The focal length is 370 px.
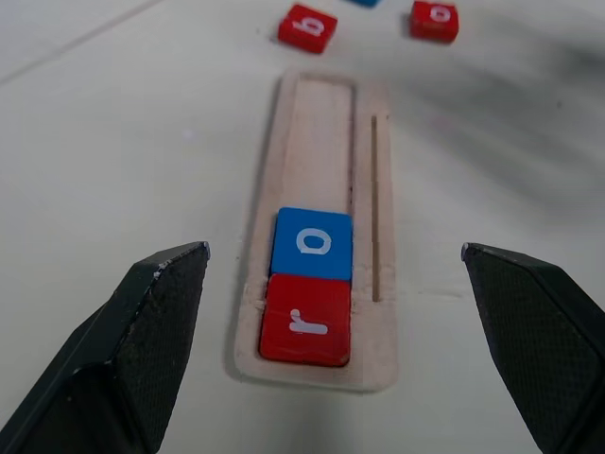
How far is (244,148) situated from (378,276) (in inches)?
3.44

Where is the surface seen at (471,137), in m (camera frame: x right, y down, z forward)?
(0.088, -0.047, 0.194)

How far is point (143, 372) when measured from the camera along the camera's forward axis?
0.065 metres

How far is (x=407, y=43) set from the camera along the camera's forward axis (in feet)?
0.781

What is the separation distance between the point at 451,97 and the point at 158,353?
0.204 meters

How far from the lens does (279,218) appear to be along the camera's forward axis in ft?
0.508

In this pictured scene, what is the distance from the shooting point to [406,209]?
0.549 ft

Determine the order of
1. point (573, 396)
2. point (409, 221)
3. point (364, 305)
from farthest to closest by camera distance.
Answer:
point (409, 221), point (364, 305), point (573, 396)

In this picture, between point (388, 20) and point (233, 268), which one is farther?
point (388, 20)

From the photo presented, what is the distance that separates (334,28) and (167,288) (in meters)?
0.208

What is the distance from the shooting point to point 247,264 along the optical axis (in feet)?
0.483

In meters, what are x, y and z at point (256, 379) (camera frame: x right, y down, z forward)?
(-0.015, 0.051, 0.124)

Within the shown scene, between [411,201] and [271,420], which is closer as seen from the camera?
[271,420]

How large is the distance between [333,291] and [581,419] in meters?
0.087

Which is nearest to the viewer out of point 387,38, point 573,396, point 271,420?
point 573,396

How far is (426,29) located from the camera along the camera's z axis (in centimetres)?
24.0

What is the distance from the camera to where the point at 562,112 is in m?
0.214

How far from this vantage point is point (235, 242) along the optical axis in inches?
5.98

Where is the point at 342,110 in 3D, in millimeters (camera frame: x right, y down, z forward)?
(21, -63, 200)

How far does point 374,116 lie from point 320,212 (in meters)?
0.074

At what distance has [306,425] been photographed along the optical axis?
0.119 meters

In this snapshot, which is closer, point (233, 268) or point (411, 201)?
point (233, 268)

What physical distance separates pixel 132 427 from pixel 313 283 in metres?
0.085
